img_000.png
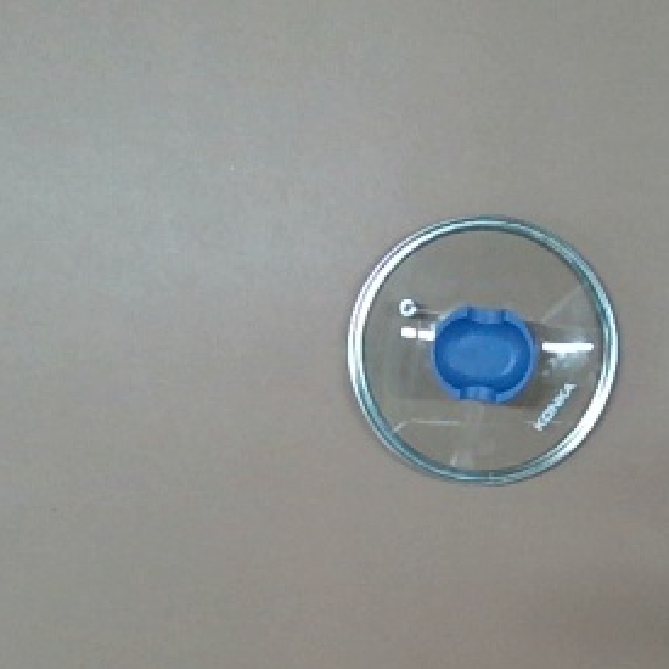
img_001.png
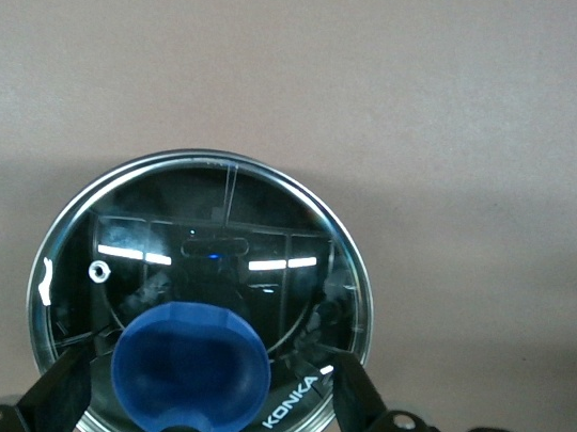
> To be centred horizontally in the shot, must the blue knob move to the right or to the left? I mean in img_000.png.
Left
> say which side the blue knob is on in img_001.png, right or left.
Left
